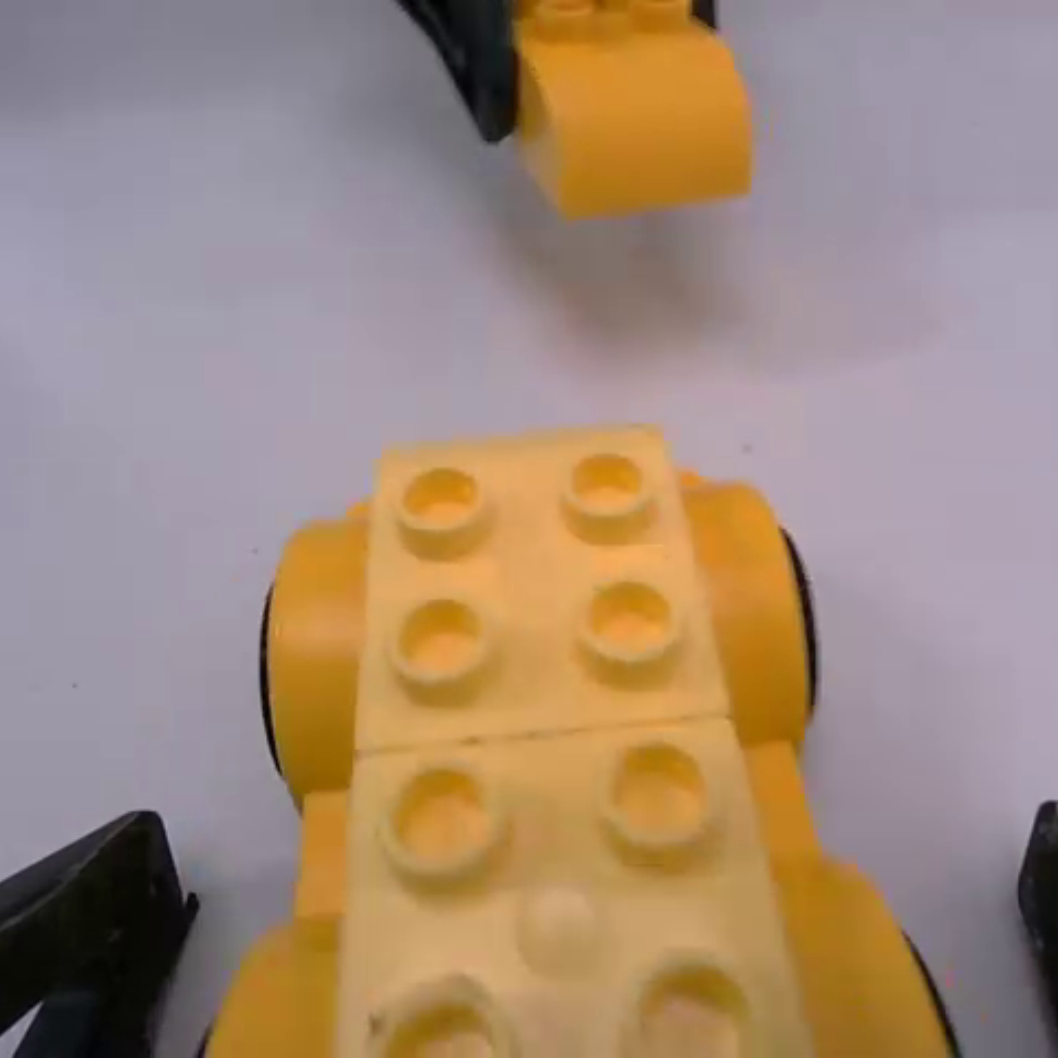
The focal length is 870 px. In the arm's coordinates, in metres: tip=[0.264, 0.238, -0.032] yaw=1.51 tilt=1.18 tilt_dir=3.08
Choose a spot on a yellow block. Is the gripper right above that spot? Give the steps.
Yellow block: pixel (633, 109)
Where the gripper would land: (601, 856)
Gap right in the image: about 0.006 m
Gap up in the image: about 0.101 m
Image right, in the arm's axes = (cos(yaw), sin(yaw)) = (cos(1.51), sin(1.51)) = (0.061, 0.998)
Image up, in the arm's axes = (-sin(yaw), cos(yaw)) = (-0.998, 0.061)
Move = gap right * image right + gap up * image up = 0.006 * (0.061, 0.998) + 0.101 * (-0.998, 0.061) = (-0.100, 0.012) m
New position = tip + move = (0.264, 0.238) + (-0.100, 0.012) = (0.164, 0.250) m
Length of the move = sqrt((-0.100)^2 + 0.012^2) = 0.101 m
Lined up (within 0.02 m)? 0.101 >= 0.02, so no
